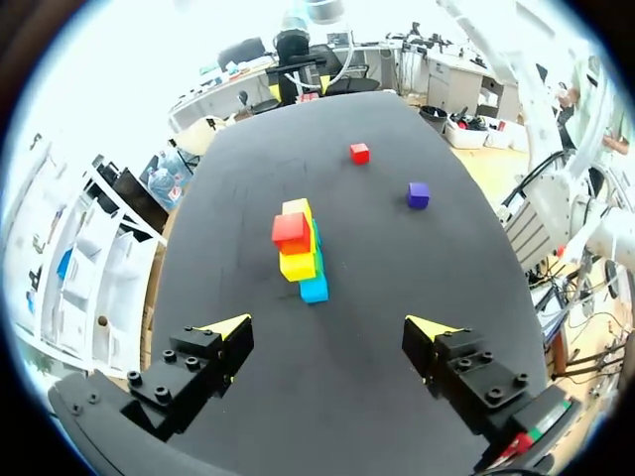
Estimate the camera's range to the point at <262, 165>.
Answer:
about 17.8 in
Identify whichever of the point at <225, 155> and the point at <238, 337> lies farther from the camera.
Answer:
the point at <225, 155>
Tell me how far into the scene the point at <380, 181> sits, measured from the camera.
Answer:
about 14.4 in
